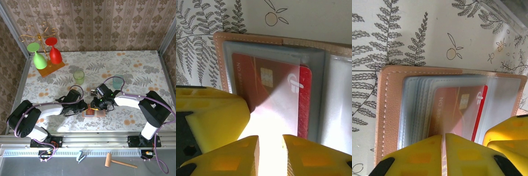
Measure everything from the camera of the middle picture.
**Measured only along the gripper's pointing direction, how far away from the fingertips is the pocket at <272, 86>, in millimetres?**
18 millimetres along the approach axis.

